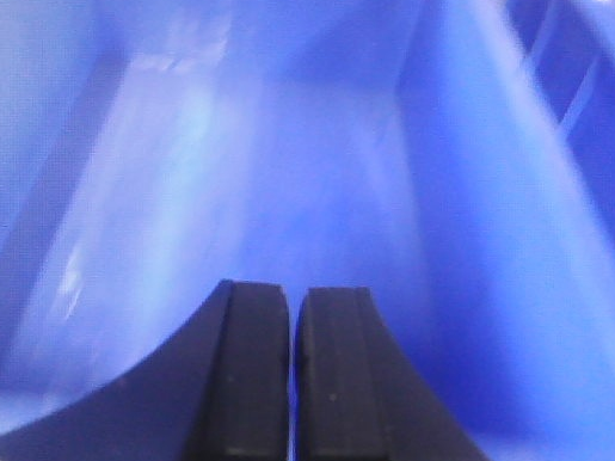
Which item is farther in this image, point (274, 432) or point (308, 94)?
point (308, 94)

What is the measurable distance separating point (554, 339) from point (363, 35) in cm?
37.9

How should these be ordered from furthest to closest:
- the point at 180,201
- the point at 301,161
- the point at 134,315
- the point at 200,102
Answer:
the point at 200,102 → the point at 301,161 → the point at 180,201 → the point at 134,315

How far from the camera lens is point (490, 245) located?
35.2 centimetres

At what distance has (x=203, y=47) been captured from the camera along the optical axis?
1.880 feet

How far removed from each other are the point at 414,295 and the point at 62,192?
0.282 meters

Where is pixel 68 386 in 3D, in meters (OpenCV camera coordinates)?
(-0.144, 0.094, 0.359)

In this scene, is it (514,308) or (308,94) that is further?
(308,94)

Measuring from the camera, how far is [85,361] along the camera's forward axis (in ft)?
1.216

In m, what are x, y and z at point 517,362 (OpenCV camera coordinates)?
(0.105, 0.066, 0.307)

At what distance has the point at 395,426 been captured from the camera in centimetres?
7.7

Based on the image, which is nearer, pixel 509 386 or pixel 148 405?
pixel 148 405

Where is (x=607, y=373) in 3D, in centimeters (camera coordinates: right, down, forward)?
(11.4, 5.4, 23.5)

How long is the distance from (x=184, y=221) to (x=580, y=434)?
0.305 m

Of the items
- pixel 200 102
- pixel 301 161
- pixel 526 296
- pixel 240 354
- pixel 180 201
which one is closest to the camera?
pixel 240 354

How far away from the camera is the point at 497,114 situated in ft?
1.174

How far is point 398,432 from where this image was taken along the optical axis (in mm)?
76

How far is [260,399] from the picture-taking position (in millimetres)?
83

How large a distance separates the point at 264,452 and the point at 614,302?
0.706ft

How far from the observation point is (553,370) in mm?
272

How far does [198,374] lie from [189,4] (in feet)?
1.714

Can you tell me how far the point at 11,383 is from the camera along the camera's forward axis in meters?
0.355

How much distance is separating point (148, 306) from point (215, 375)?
33.5 centimetres
